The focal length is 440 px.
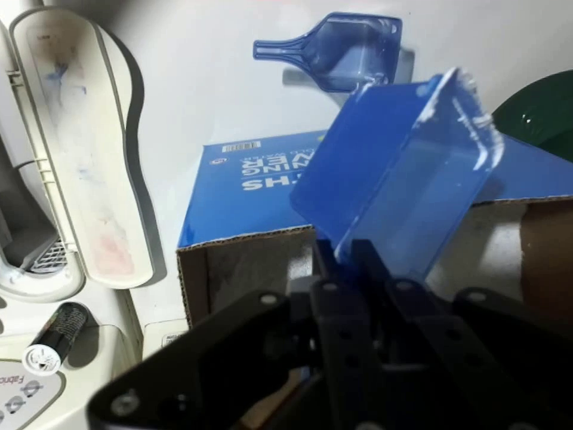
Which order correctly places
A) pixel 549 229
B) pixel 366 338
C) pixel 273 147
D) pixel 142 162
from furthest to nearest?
1. pixel 142 162
2. pixel 273 147
3. pixel 549 229
4. pixel 366 338

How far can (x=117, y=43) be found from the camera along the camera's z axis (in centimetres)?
42.3

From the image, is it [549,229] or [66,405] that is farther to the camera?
[66,405]

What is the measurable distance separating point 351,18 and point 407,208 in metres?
0.297

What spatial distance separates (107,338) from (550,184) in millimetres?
507

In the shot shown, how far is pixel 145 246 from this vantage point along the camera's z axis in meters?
0.500

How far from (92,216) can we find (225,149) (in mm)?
174

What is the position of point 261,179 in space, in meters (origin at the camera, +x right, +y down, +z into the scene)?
(-0.020, -0.028, 0.345)

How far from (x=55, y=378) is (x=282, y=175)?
0.390 meters

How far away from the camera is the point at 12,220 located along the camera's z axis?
55.2cm

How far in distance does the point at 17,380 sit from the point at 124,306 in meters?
0.146

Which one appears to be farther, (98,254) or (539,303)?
(98,254)

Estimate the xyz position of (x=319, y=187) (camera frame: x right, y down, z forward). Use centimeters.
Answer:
(1.4, -1.2, 18.9)

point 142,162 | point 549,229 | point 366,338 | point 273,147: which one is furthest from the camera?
point 142,162

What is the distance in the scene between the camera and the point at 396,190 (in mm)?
168

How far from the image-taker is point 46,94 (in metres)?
0.427

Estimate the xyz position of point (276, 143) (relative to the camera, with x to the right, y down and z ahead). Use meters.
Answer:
(-0.011, -0.073, 0.446)

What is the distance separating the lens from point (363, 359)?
91 mm

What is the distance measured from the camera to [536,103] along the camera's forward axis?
0.491 meters

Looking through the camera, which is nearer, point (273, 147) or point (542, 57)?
point (273, 147)

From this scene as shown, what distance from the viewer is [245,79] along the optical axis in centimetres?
45.6

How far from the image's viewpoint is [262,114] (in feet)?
1.551

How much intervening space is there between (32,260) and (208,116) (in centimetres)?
31.0
